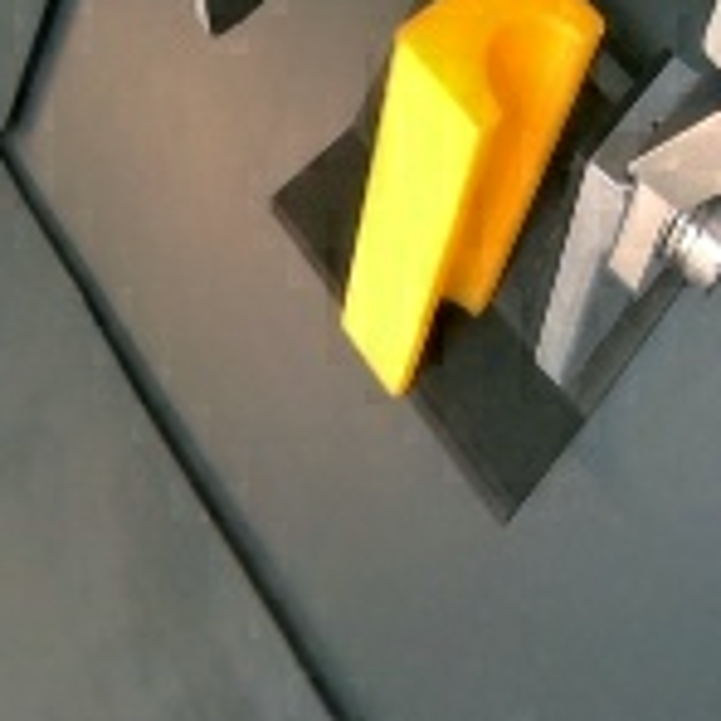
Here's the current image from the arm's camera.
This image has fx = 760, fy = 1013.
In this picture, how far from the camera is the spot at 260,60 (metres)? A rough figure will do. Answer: Approximately 0.32 metres.
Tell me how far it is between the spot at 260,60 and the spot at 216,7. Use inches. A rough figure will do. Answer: ~6 inches
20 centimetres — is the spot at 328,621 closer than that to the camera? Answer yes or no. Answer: no
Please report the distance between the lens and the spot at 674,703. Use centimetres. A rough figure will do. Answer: Roughly 26 centimetres from the viewpoint.
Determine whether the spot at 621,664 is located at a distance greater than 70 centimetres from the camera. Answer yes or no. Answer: no
